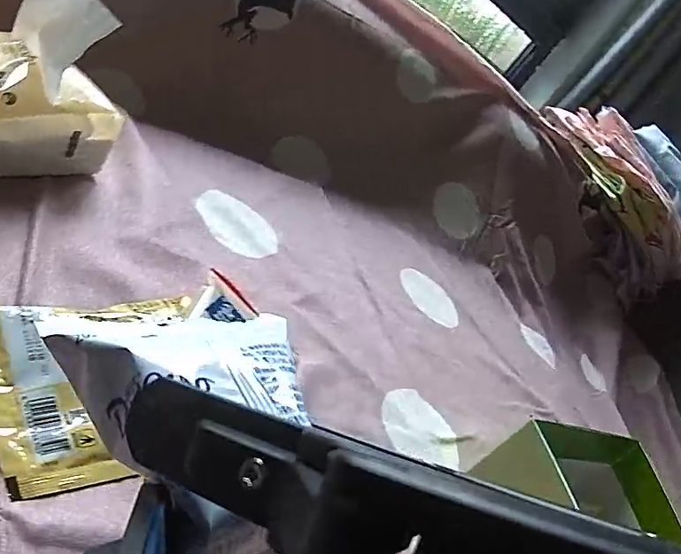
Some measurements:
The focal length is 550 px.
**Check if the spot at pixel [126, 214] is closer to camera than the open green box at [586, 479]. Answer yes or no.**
Yes

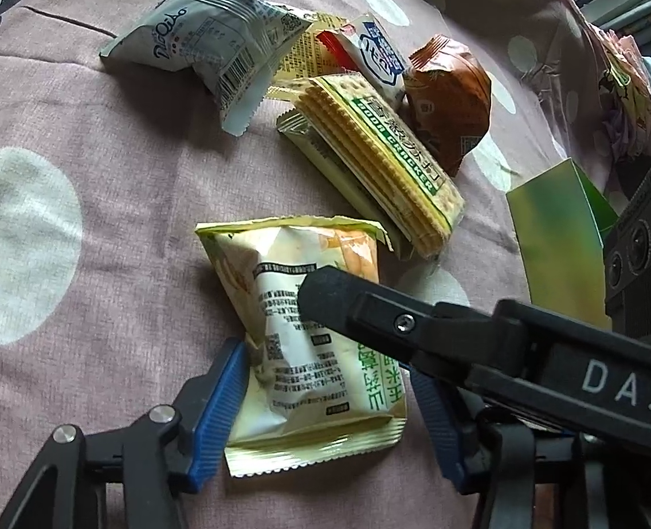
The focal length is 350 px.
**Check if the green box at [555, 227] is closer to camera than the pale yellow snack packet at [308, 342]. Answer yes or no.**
No

